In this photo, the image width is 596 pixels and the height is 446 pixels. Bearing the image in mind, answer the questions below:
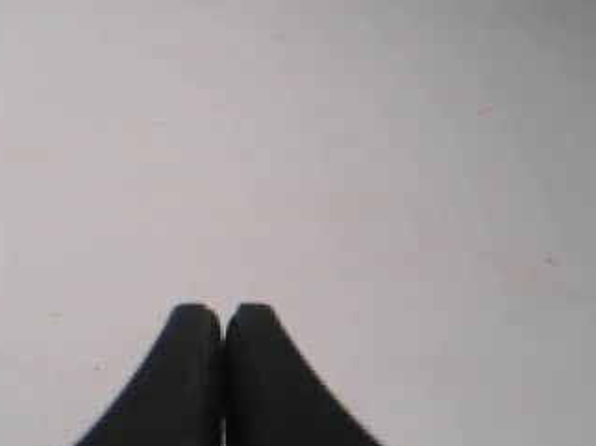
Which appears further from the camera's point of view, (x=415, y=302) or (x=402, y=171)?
(x=402, y=171)

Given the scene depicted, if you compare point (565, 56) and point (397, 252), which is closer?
point (397, 252)

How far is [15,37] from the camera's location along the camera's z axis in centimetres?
57.9

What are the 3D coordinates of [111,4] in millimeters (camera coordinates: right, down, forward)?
(-129, -152, 617)

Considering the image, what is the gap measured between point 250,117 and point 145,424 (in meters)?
0.421

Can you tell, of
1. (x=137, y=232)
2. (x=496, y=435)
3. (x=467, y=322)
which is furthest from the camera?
(x=137, y=232)

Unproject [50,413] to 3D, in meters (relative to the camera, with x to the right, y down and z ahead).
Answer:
(-0.092, 0.071, 0.339)

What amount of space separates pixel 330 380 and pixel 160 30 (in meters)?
0.314

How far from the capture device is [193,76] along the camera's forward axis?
0.536 meters

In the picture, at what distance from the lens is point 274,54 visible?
1.820 feet

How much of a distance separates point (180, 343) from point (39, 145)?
40.1 cm

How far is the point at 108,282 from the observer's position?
1.298 feet

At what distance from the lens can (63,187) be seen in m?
0.450

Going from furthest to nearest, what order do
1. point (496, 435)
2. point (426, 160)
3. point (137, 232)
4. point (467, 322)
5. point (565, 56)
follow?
point (565, 56) → point (426, 160) → point (137, 232) → point (467, 322) → point (496, 435)

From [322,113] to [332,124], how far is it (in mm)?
12

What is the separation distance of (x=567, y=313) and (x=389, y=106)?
6.70 inches

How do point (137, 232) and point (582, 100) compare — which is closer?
point (137, 232)

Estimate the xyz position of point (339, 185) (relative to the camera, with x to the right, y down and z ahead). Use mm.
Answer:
(20, -18, 450)

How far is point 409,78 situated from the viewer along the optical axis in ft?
1.739

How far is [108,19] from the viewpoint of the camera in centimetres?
59.9

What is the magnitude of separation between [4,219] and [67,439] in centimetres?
14.1

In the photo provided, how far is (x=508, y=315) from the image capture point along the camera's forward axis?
380 mm

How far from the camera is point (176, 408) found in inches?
3.49
